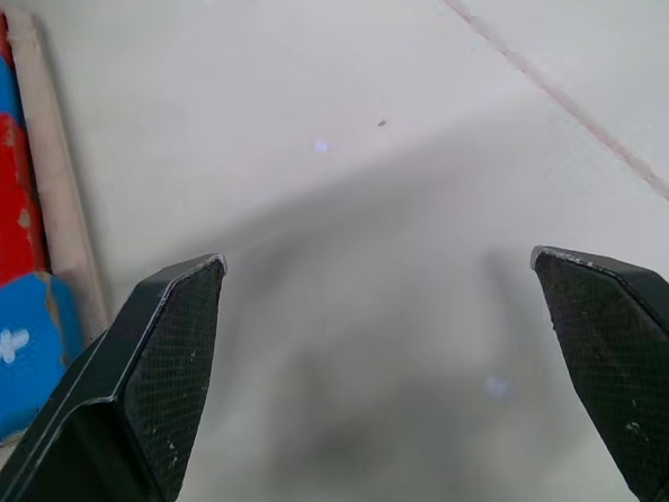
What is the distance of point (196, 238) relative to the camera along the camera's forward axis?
0.13 metres

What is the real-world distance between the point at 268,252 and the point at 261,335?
25mm

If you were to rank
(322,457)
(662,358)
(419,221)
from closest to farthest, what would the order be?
(662,358) → (322,457) → (419,221)

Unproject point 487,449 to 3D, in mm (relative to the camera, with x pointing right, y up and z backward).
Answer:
(35, -46, -103)

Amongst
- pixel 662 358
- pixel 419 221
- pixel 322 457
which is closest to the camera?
pixel 662 358

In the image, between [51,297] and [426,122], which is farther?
[426,122]

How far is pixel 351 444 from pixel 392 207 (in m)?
0.07

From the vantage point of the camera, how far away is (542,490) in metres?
0.10

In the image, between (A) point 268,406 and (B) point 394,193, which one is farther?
(B) point 394,193

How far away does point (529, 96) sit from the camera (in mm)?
168

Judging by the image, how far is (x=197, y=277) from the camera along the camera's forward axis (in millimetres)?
85

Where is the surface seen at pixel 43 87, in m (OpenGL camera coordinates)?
(-0.102, 0.058, -0.151)

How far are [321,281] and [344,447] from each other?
0.04 meters

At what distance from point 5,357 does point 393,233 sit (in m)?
0.10

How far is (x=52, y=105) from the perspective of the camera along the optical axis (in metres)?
0.15

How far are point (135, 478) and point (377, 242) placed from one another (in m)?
0.09

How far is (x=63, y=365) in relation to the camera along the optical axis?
0.10 meters

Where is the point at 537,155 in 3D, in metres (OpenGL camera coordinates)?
(0.069, 0.032, -0.153)

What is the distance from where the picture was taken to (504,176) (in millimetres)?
146

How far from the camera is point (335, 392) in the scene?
0.11 metres

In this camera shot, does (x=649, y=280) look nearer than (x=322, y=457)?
Yes

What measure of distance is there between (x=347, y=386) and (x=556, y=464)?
0.05m

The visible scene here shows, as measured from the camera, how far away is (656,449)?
0.07 m
